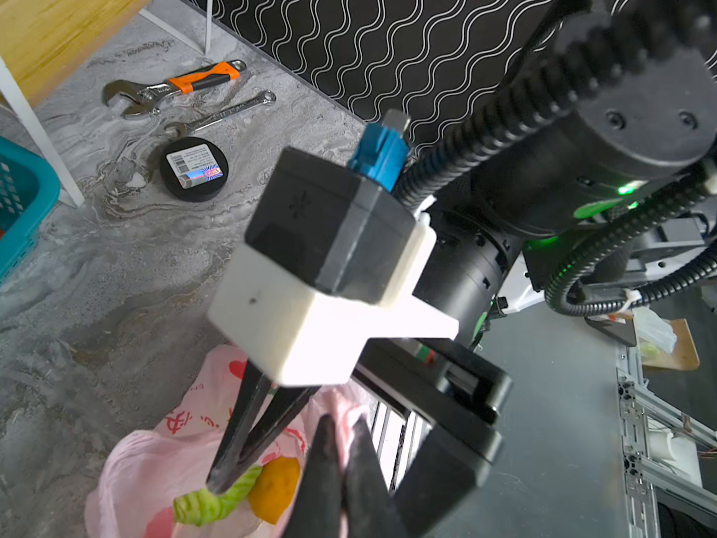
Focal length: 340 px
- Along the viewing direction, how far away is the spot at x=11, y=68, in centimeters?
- 23.0 cm
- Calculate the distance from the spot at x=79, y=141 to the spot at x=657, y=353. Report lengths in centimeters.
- 164.3 cm
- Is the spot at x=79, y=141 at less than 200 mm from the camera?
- nope
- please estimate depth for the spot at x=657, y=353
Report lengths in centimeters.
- 121.1 cm
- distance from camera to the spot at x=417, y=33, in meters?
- 0.484 m
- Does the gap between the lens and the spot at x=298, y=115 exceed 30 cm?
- yep
